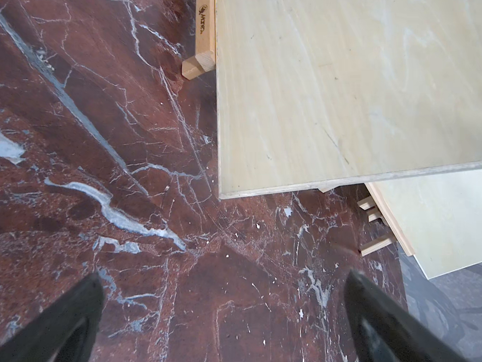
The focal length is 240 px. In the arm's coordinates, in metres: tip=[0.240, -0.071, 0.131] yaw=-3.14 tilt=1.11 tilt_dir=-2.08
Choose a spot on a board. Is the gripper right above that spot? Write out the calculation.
Board: pixel (392, 44)
Spot straight below the gripper: (102, 274)
Error right in the picture ≈ 0.111 m
Error up in the picture ≈ 0.147 m
Picture right, in the arm's axes = (cos(yaw), sin(yaw)) = (cos(-3.14), sin(-3.14)) = (-1.000, -0.002)
Picture up, in the arm's axes = (-sin(yaw), cos(yaw)) = (0.002, -1.000)
Move = error right · picture right + error up · picture up = 0.111 · (-1.000, -0.002) + 0.147 · (0.002, -1.000) = (-0.111, -0.147) m
Target = tip + move = (0.240, -0.071) + (-0.111, -0.147) = (0.129, -0.218) m
Distance to move = √((-0.111)² + (-0.147)²) = 0.184 m
Lined up (within 0.02 m)? 0.184 ≥ 0.02, so no
